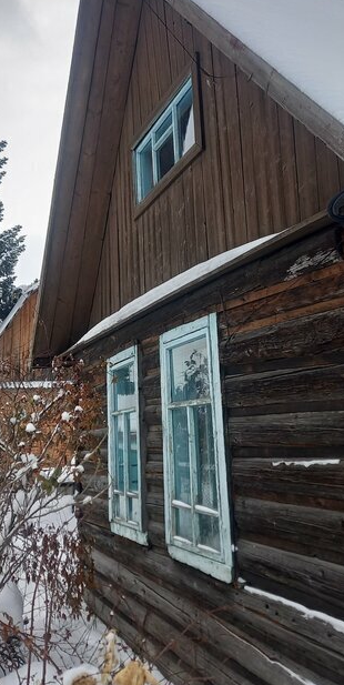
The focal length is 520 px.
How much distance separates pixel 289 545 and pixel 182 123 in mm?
4017

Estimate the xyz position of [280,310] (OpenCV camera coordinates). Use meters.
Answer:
(0.70, -0.21, 3.35)

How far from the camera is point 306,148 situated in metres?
3.31

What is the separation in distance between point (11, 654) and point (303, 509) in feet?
11.4

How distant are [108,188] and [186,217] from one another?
2355 mm

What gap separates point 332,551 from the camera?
112 inches

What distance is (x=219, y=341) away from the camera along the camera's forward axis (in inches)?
154

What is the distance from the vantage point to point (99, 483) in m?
6.48

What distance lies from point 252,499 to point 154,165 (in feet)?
12.3

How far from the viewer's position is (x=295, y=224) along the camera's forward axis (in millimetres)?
3203

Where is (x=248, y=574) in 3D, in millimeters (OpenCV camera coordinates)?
(507, 1548, 3462)

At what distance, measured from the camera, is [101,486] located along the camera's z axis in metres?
6.38

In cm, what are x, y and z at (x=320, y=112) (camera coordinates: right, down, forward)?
(68, -106, 242)

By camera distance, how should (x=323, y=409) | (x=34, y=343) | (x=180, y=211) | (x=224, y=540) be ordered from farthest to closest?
(x=34, y=343), (x=180, y=211), (x=224, y=540), (x=323, y=409)

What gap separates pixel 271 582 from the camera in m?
3.25

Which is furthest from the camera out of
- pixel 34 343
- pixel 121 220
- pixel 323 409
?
pixel 34 343

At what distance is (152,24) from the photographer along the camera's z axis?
5.75 m

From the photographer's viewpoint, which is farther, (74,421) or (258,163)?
(74,421)

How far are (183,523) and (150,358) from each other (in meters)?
1.57

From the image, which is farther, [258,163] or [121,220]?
[121,220]

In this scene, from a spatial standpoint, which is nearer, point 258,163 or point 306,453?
point 306,453

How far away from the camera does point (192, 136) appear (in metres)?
4.95

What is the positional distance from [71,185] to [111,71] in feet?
4.56
